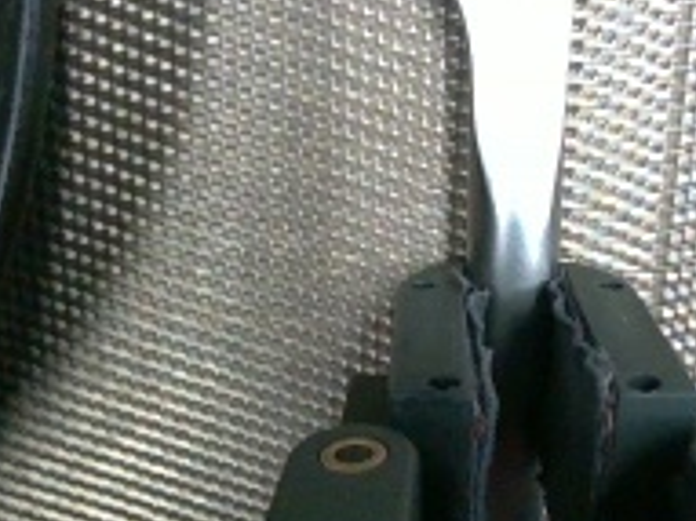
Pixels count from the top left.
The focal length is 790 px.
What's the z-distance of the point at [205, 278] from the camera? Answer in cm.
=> I'd say 10.9 cm.
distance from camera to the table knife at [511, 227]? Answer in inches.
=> Close to 3.5 in.
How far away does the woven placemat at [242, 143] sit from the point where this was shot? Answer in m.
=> Roughly 0.105 m from the viewpoint.
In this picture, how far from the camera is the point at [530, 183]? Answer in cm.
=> Estimated at 8.9 cm.
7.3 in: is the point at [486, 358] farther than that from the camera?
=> no
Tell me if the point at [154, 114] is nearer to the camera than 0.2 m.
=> yes
